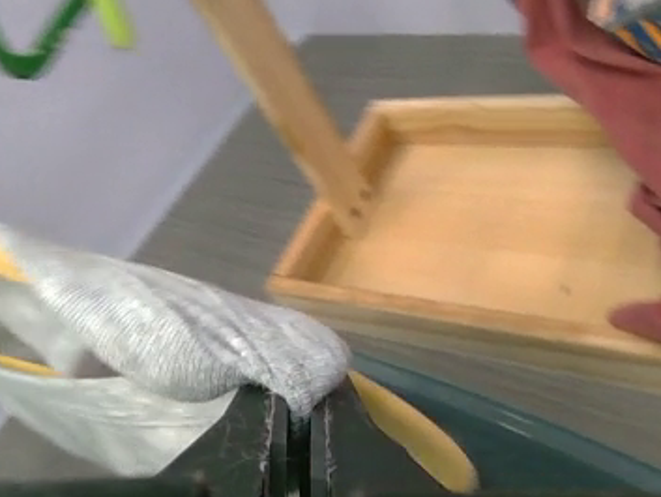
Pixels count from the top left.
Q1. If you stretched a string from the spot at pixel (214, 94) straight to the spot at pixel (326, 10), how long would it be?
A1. 19 cm

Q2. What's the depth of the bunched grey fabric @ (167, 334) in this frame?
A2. 13 cm

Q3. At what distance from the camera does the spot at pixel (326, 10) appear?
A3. 95 cm

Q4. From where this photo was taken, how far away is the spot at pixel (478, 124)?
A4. 69 cm

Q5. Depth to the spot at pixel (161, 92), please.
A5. 95 cm

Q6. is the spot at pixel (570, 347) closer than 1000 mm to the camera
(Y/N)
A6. Y

